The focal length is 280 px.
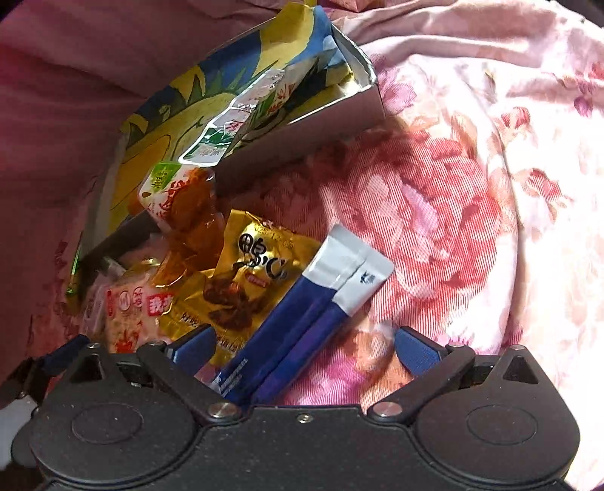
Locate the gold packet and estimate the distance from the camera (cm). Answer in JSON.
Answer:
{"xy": [249, 276], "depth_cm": 16.2}

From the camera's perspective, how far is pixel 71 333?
256mm

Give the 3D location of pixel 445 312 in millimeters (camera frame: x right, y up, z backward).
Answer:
(74, -27, -133)

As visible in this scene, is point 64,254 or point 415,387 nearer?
point 415,387

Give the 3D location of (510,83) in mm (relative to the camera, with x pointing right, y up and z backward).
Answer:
(175, 151, -156)

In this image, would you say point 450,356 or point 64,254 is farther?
point 64,254

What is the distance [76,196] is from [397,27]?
58.1cm

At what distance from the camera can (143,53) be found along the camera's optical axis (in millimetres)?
359

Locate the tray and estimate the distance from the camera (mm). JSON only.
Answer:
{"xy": [302, 132], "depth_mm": 176}

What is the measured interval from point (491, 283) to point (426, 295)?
0.127ft

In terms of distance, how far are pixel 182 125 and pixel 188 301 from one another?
0.253m

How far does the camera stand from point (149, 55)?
370 millimetres

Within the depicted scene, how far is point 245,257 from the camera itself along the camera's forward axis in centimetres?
16.4

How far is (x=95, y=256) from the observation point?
24.4cm

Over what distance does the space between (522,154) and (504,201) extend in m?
0.058

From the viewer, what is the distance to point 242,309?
0.166m

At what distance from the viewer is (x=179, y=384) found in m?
0.065

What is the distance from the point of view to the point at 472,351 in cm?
7.8

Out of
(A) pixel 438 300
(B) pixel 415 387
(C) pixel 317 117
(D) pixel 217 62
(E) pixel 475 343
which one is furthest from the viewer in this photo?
(D) pixel 217 62
